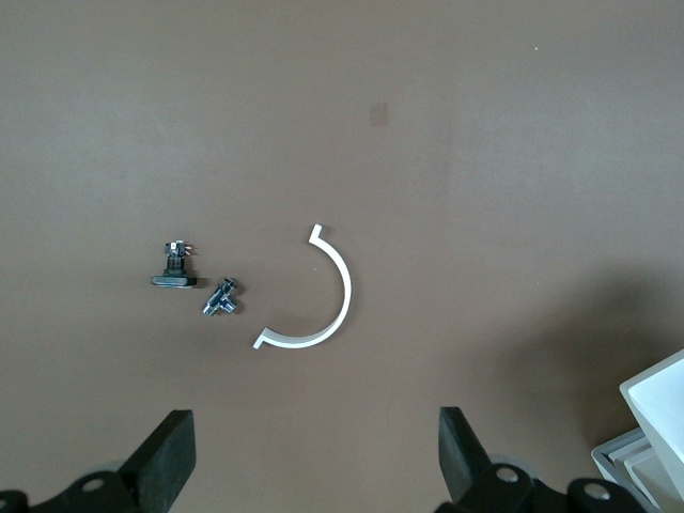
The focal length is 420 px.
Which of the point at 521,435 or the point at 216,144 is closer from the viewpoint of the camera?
the point at 216,144

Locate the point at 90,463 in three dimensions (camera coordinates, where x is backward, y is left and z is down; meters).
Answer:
(-0.633, 0.393, 0.312)

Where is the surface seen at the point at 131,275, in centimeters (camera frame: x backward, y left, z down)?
(-58.9, 30.5, 2.0)

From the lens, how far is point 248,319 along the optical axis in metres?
0.590

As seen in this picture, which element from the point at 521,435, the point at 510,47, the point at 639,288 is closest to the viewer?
the point at 510,47

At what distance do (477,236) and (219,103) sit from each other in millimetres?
389

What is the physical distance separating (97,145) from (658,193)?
0.758m

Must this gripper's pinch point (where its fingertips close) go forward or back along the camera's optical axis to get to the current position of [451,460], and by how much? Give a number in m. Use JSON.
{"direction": "back", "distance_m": 0.033}

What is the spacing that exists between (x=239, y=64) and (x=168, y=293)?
0.329 metres

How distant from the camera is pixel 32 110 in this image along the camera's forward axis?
56.2 centimetres

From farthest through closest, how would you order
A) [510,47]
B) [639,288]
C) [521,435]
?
[521,435] > [639,288] > [510,47]

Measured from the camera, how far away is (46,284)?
59.7 centimetres

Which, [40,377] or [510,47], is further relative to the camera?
[40,377]

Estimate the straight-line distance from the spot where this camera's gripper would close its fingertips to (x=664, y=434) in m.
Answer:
0.364

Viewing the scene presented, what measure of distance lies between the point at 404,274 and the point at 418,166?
0.481 feet

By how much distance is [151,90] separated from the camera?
1.809 ft

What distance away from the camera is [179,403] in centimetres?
61.3

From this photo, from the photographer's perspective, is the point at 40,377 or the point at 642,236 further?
the point at 40,377

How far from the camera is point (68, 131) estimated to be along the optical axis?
0.564 meters

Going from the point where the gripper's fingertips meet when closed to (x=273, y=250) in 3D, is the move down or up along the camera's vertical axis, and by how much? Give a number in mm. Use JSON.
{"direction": "up", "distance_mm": 77}

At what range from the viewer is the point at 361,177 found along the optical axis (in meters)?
0.556

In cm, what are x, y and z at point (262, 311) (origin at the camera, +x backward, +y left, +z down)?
(-58.8, 11.8, 7.2)

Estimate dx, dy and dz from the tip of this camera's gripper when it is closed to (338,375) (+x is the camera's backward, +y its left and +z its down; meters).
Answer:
(-0.433, 0.000, 0.103)

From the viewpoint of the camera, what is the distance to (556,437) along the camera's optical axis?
0.597 m

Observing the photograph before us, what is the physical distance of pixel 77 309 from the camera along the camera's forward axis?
60.0cm

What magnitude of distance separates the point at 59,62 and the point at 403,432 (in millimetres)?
701

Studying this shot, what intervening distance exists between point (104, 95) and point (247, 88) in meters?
0.197
